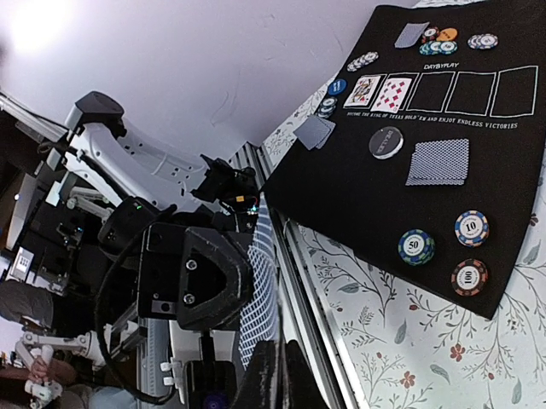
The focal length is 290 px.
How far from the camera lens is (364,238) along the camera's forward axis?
1.296 ft

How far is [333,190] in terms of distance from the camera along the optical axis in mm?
482

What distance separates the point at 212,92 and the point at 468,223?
2.098 ft

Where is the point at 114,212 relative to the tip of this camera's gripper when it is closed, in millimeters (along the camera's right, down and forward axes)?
(-146, -44, 144)

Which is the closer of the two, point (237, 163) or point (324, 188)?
point (324, 188)

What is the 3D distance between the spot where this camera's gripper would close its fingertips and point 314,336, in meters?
0.33

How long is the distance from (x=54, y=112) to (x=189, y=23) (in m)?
0.43

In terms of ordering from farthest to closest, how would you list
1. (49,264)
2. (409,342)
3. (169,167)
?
(49,264) → (169,167) → (409,342)

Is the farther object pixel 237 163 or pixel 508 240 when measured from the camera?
pixel 237 163

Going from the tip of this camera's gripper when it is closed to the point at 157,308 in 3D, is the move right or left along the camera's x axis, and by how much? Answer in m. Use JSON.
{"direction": "left", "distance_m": 0.081}

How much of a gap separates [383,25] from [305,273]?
60.2 cm

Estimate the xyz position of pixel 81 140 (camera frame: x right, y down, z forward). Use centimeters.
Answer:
(-23.3, -7.6, 29.3)

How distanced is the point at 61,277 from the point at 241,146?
3.17 meters

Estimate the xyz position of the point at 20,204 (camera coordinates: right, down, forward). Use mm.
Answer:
(-3659, 28, 3089)

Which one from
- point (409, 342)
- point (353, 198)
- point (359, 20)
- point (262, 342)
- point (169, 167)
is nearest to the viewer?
point (262, 342)

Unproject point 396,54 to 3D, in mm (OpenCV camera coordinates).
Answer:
(260, -316, 529)

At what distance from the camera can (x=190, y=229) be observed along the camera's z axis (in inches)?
6.72

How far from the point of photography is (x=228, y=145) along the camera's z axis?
80.5 cm

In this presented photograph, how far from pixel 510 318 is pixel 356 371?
19.2 centimetres

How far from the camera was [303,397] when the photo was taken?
0.194ft

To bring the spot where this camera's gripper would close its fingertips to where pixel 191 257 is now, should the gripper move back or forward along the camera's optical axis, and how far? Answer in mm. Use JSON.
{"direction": "forward", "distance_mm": 76}

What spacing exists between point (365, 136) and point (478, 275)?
0.31m

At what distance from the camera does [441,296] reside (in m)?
0.28

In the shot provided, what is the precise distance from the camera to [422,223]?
340mm

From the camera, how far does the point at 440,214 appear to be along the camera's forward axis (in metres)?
0.33

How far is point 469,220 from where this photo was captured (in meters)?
0.28

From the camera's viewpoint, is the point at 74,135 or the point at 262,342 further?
the point at 74,135
